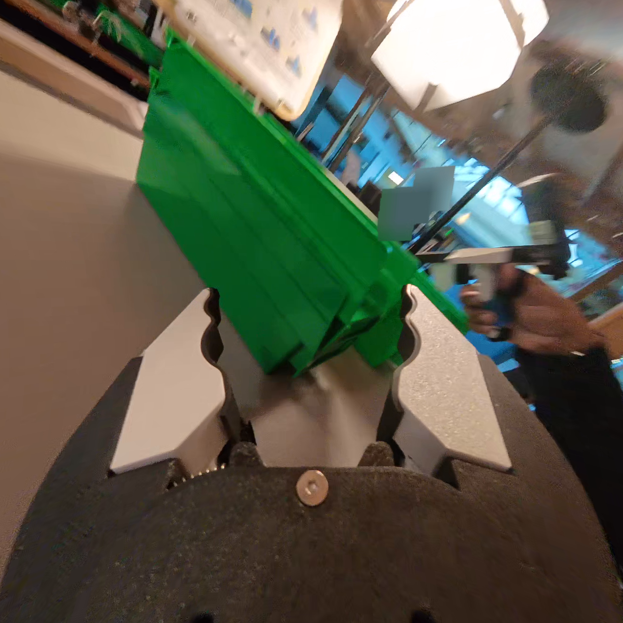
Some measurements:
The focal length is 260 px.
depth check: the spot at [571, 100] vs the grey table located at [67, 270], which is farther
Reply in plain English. Of the spot at [571, 100] and the grey table located at [67, 270], the more remote from the camera is the spot at [571, 100].
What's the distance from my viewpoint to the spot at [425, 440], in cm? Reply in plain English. The spot at [425, 440] sits 6.3 centimeters from the camera.
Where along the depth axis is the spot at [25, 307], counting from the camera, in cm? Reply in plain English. The distance from the camera to the spot at [25, 307] is 13.7 centimeters.
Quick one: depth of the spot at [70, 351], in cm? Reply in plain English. Looking through the camera, the spot at [70, 351] is about 13.6 centimeters away.
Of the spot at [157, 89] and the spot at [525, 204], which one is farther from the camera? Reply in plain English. Between the spot at [525, 204] and the spot at [157, 89], the more distant from the lens is the spot at [525, 204].
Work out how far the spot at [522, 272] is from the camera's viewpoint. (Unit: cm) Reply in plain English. The distance between the lens and the spot at [522, 272] is 30.3 centimeters.
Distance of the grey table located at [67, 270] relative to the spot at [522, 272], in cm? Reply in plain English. The distance from the spot at [522, 272] to the grey table located at [67, 270] is 42.3 centimeters.
